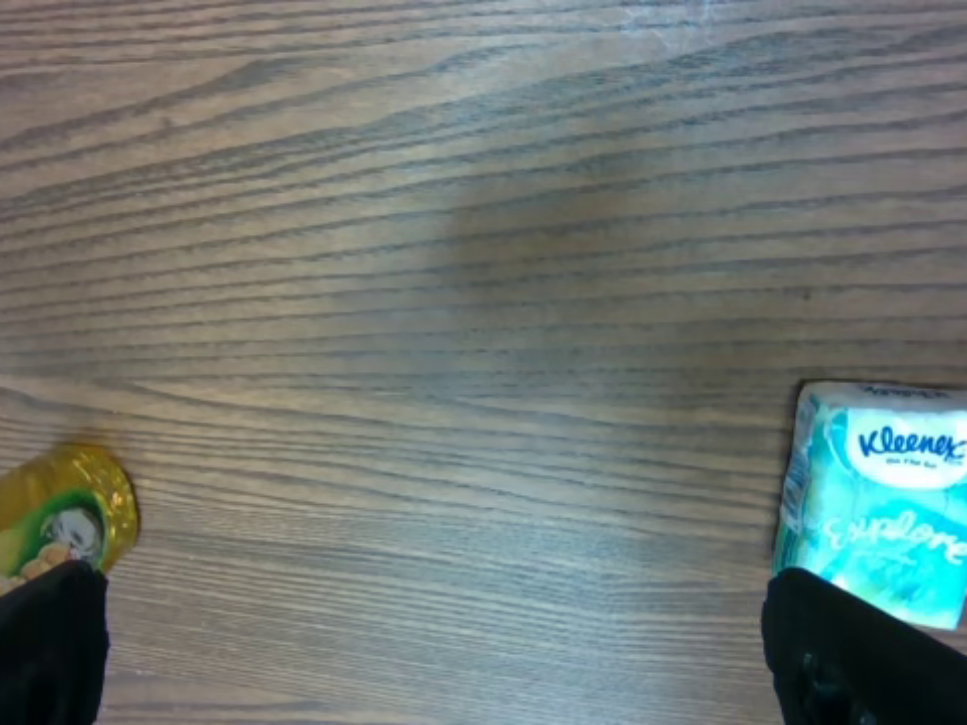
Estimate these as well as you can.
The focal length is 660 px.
Does aligning the hand with the Kleenex pack involve moving right? Format: JSON
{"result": true}
If we only count the gripper's forward direction, how far is the bottle at column 51, row 514 from the fingertips in cm? No need to be exact. Format: JSON
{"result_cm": 13}
depth from camera for the Kleenex pack
[cm] No need to be exact. Format: JSON
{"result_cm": 19}
Is the target, the bottle at column 51, row 514, left or right of where the fingers are? Format: JSON
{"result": "left"}
